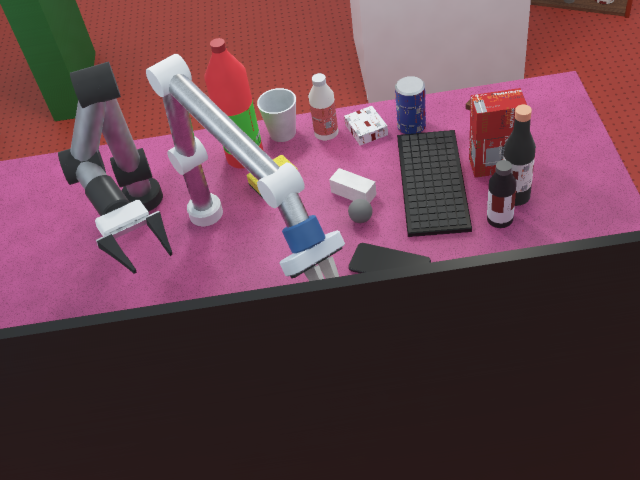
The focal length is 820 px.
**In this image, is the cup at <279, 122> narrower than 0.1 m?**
yes

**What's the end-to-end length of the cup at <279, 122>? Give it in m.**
0.12

